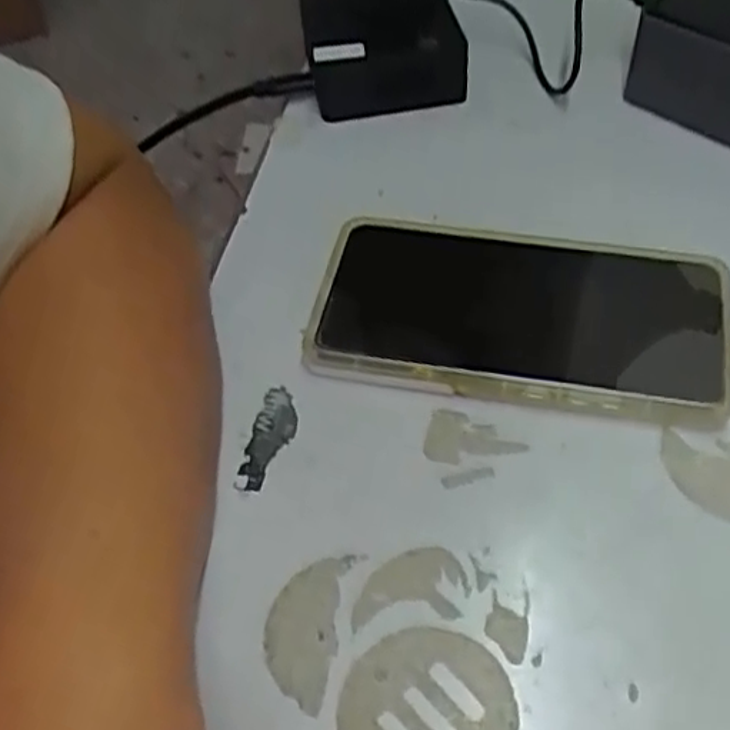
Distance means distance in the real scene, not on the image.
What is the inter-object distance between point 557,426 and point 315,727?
13.8cm

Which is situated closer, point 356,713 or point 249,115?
point 356,713

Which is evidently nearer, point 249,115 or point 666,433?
point 666,433

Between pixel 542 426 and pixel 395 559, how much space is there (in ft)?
0.25

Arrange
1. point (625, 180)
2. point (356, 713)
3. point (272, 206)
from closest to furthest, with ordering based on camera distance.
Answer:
1. point (356, 713)
2. point (272, 206)
3. point (625, 180)

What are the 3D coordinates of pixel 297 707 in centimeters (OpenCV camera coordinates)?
(-2.1, 10.8, 26.7)

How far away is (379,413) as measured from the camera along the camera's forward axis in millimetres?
331

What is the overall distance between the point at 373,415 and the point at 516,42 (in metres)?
0.24

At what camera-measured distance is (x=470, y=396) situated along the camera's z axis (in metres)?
0.33

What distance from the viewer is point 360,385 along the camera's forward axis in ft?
1.10

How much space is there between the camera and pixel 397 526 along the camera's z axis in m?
0.30

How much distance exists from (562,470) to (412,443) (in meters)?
0.06

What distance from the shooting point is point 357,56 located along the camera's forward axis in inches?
17.06

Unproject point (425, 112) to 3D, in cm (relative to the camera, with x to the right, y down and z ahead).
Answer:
(3.2, -13.4, 45.1)

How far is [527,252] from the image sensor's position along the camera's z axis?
36.7 cm

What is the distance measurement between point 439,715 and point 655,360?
0.16m

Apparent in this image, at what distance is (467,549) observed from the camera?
0.965 ft

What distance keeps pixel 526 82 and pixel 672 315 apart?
19.4cm

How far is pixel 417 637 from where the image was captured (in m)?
0.28

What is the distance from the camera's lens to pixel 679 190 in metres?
0.53

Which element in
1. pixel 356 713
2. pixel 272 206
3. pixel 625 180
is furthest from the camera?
pixel 625 180

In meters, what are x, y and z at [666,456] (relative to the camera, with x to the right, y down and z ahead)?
(0.112, 0.034, 0.309)

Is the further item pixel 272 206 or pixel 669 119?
pixel 272 206
